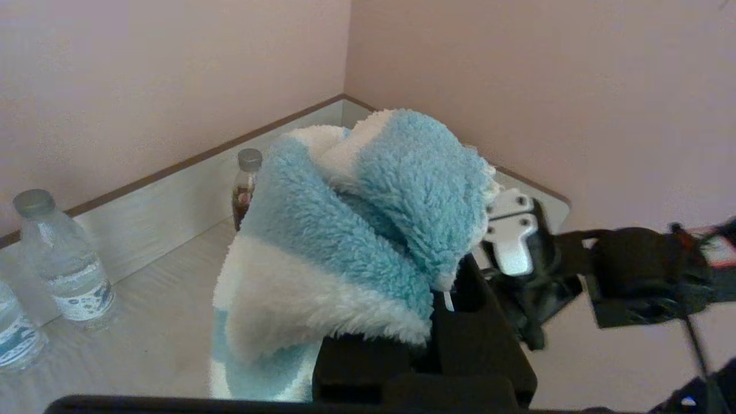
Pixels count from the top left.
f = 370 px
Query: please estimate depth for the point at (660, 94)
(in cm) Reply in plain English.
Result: Looking through the camera, the point at (660, 94) is about 54.0 centimeters away.
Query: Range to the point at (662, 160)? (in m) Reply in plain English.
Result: Seen from the camera, the point at (662, 160) lies at a depth of 0.574 meters.
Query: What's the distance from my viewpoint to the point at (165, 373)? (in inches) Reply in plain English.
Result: The distance between the lens and the point at (165, 373) is 20.1 inches.
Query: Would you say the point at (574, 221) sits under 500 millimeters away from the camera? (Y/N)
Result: N.
